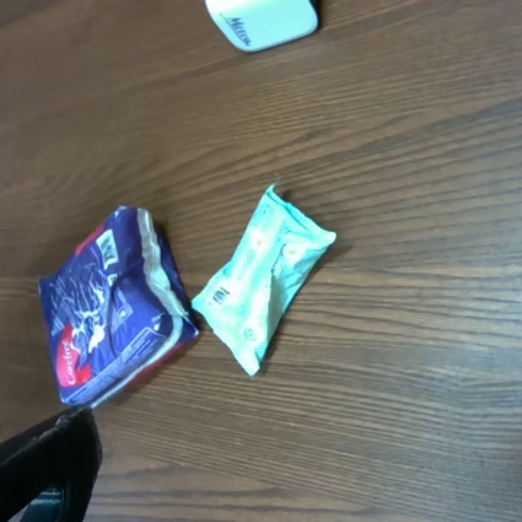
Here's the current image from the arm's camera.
- How far away does the purple pack @ (113,296) sit from the point where this was shot?
- 0.379 m
- How wide is the purple pack @ (113,296), so I know how far to open the claw?
- 0.127 m
